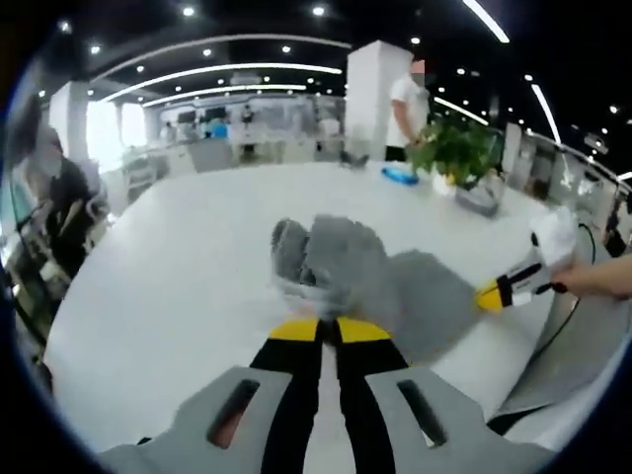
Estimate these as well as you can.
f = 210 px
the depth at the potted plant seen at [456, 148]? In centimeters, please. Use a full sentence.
The estimated depth of the potted plant seen at [456, 148] from the camera is 62.4 centimetres.
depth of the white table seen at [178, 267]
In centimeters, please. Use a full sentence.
The white table seen at [178, 267] is at a depth of 31.6 centimetres.
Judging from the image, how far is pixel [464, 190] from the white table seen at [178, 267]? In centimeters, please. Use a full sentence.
Taking depth into account, pixel [464, 190] and the white table seen at [178, 267] are 89.7 centimetres apart.
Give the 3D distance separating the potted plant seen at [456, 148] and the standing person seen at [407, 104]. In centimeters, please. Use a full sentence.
The actual distance between the potted plant seen at [456, 148] and the standing person seen at [407, 104] is close to 114.4 centimetres.
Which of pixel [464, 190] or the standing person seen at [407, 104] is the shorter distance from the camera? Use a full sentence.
When pixel [464, 190] and the standing person seen at [407, 104] are compared by distance to the camera, the closer is pixel [464, 190].
